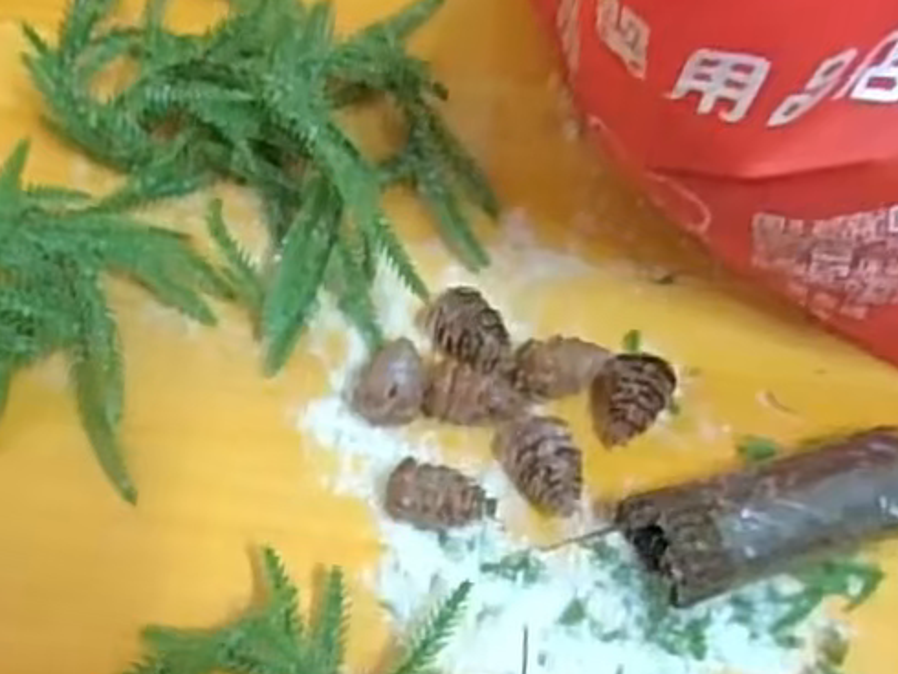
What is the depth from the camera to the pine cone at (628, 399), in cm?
42.1
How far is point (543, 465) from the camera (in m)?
0.395
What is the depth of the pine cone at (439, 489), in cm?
39.5
